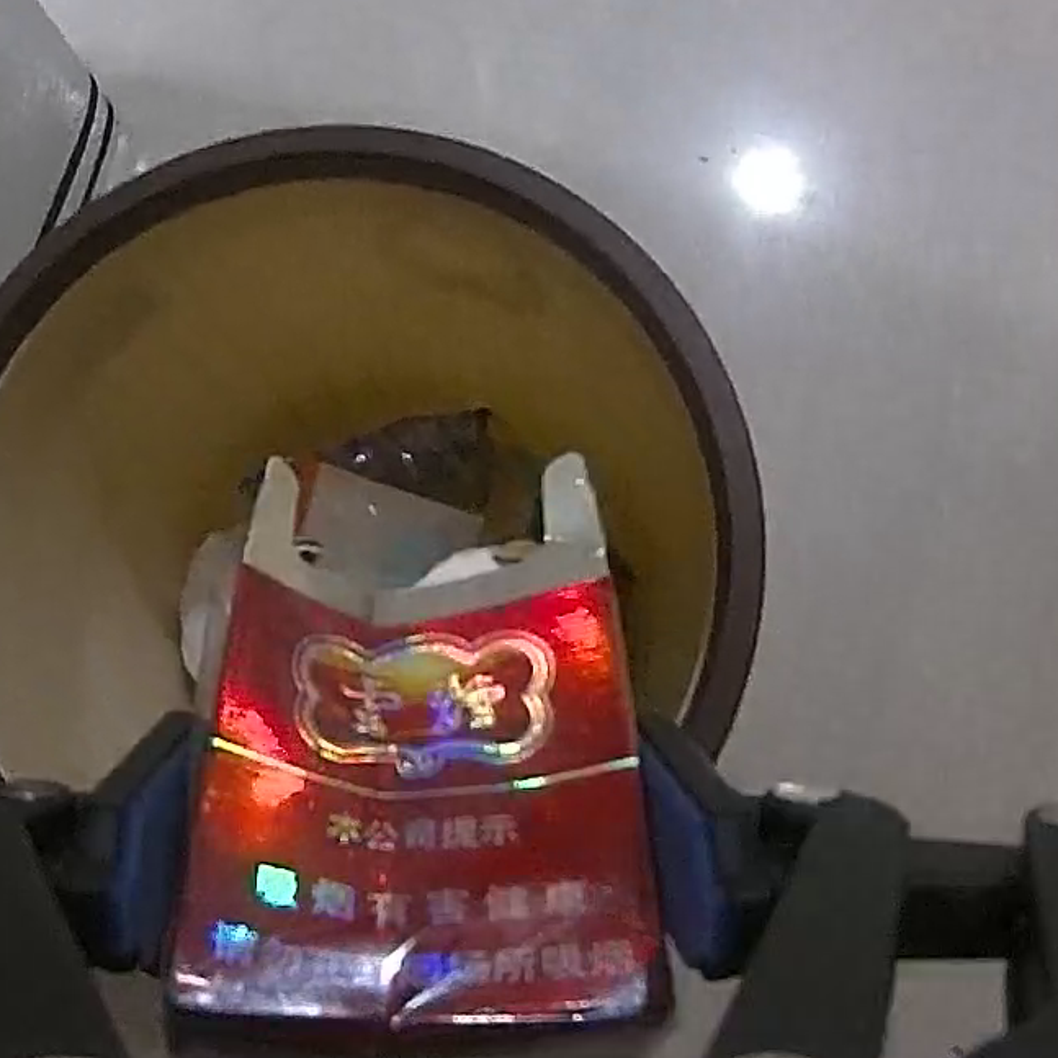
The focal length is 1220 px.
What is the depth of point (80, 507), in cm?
42.2
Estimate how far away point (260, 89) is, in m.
0.649
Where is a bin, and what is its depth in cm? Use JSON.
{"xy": [337, 149], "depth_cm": 34.3}
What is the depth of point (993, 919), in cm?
8.4
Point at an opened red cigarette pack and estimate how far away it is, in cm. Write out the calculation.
Location: (419, 779)
Edges: (205, 752), (636, 742)
Apparent size = √((636 − 205)² + (752 − 742)²) = 431 px
Actual size ≈ 4.4 cm
Depth = focal length × actual size ÷ apparent size = 1220 × 4.4 ÷ 431 = 12.5 cm
